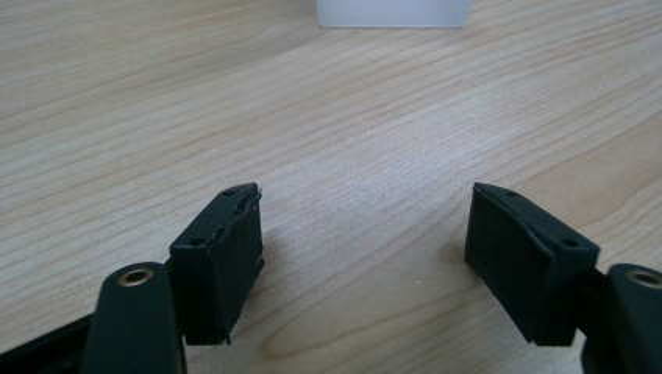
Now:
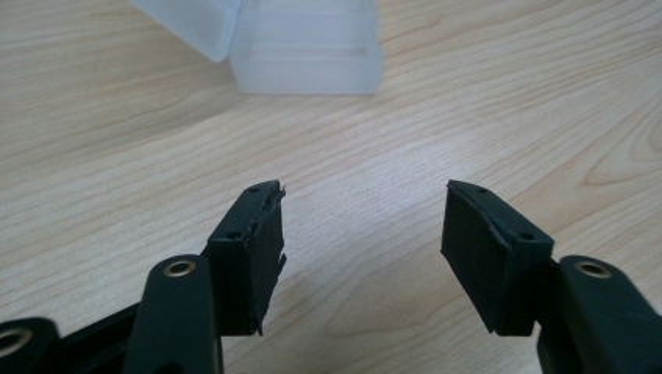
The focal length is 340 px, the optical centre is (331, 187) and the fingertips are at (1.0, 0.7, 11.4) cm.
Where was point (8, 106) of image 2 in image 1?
[87, 40]
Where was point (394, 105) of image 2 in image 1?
[484, 38]
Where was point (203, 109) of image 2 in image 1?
[283, 42]
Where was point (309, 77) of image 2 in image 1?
[395, 8]
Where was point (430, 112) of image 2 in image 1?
[524, 46]
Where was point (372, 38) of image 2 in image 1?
out of view
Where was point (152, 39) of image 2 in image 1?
out of view
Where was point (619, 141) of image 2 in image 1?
out of view
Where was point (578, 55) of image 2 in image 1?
out of view
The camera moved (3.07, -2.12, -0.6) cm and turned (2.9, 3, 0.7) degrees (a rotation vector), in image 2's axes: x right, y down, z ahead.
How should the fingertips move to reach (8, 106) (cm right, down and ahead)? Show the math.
In image 1: (87, 40)
Lens distortion: small
Without the rotation = (87, 40) rotated by (-2.9, -3, -0.7) degrees = (63, 58)
Disparity in x = 63 - 8 = 55 px
Pixels from centre = 63 - 331 = -268 px
Depth = (focal length · move right - pixels from centre · move ahead) / disparity = (340 · 3.07 - (-268) · (-0.6)) / 55 = (1043.8 - 160.8) / 55 = 883 / 55 = 16.1 cm
Right of the camera = (x - centre x) · depth / focal length = (8 - 331) · 16.1 / 340 = -15.3 cm
Down from the camera = (y - centre y) · depth / focal length = (106 - 187) · 16.1 / 340 = -3.8 cm
Offset = (right, down, depth) - fingertips = (-15.3, -3.8, 16.1) - (1.0, 0.7, 11.4) = (-16.3, -4.5, 4.7) cm
Would closing now pinch that exact spot? no
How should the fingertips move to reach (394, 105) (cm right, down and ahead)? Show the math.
In image 1: (484, 38)
Lens distortion: small
Without the rotation = (484, 38) rotated by (-2.9, -3, -0.7) degrees = (459, 59)
Disparity in x = 459 - 394 = 65 px
Pixels from centre = 459 - 331 = 128 px
Depth = (focal length · move right - pixels from centre · move ahead) / disparity = (340 · 3.07 - 128 · (-0.6)) / 65 = (1043.8 - (-76.8)) / 65 = 1120.6 / 65 = 17.2 cm
Right of the camera = (x - centre x) · depth / focal length = (394 - 331) · 17.2 / 340 = 3.2 cm
Down from the camera = (y - centre y) · depth / focal length = (105 - 187) · 17.2 / 340 = -4.1 cm
Offset = (right, down, depth) - fingertips = (3.2, -4.1, 17.2) - (1.0, 0.7, 11.4) = (2.2, -4.8, 5.8) cm
Would closing now pinch that exact spot? no
